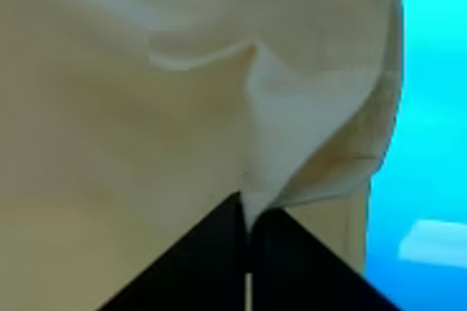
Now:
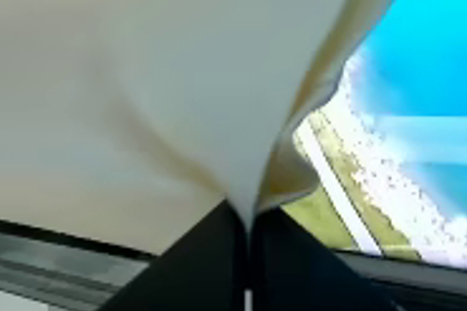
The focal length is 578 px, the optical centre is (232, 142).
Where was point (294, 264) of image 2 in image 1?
on the gripper
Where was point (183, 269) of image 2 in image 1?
on the gripper
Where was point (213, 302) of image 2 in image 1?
on the gripper
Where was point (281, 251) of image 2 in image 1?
on the gripper
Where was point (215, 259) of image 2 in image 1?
on the gripper
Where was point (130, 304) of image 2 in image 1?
on the gripper
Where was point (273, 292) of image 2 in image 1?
on the gripper
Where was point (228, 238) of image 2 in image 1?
on the gripper
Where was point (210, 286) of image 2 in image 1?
on the gripper
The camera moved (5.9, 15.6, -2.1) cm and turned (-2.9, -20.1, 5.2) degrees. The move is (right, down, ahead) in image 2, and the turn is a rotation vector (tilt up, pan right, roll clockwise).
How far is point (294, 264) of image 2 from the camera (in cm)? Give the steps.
Match in image 1: it moves with the camera, so can't triangulate
Estimated depth ≈ 11.8 cm
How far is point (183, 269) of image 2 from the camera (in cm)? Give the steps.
Match in image 1: it moves with the camera, so can't triangulate
Estimated depth ≈ 11.6 cm
